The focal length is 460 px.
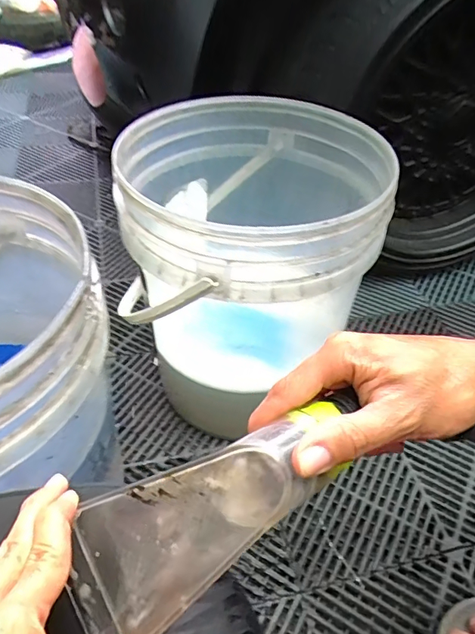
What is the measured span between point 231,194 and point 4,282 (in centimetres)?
33.5

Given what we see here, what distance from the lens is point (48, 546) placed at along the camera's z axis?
0.761 ft

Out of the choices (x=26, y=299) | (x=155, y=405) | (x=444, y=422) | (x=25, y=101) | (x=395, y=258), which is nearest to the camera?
(x=444, y=422)

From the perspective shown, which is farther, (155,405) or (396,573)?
(155,405)

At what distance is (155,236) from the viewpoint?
0.440 m

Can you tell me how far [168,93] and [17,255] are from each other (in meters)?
0.473

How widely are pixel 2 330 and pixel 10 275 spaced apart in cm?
8.9

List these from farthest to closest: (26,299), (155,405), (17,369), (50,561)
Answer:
(155,405) > (26,299) > (17,369) > (50,561)

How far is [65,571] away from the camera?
22.7 centimetres

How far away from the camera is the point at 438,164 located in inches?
33.48

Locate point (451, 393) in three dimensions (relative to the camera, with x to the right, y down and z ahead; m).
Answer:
(0.116, 0.041, 0.252)

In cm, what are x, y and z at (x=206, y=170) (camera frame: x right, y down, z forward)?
(-4.3, -20.5, 65.2)

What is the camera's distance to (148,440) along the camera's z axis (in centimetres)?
67.4

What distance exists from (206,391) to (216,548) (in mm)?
346

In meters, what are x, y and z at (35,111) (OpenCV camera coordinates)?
(-0.626, -0.635, 1.437)

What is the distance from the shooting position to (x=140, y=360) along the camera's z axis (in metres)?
0.770

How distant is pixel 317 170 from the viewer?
643 mm

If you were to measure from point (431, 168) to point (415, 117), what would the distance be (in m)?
0.137

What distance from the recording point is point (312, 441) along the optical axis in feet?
0.765

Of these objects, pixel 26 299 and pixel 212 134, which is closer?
pixel 26 299

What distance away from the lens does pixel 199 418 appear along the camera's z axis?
2.191 ft

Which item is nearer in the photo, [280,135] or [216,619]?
[216,619]

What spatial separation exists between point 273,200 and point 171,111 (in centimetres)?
20.4
